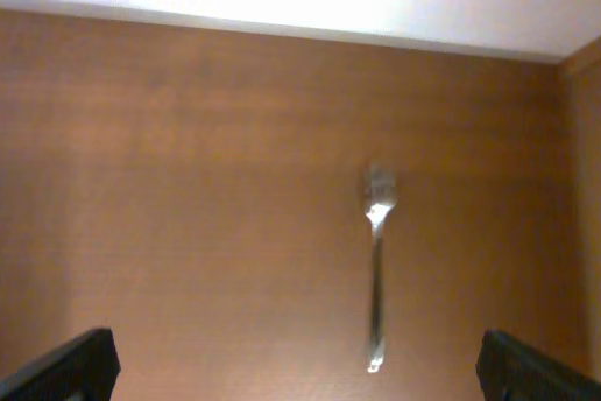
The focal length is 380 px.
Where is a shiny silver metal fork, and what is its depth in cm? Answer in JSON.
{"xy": [381, 180], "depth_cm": 39.4}
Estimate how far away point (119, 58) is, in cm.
37.4
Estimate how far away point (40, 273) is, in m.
0.33
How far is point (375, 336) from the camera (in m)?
0.38
